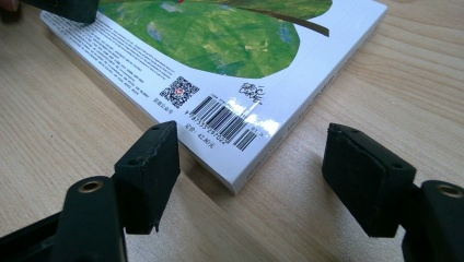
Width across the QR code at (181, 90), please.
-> 11 millimetres
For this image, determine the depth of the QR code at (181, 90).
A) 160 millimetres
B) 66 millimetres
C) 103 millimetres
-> C
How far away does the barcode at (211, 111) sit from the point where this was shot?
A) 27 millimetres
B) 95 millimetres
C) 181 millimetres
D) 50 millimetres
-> B
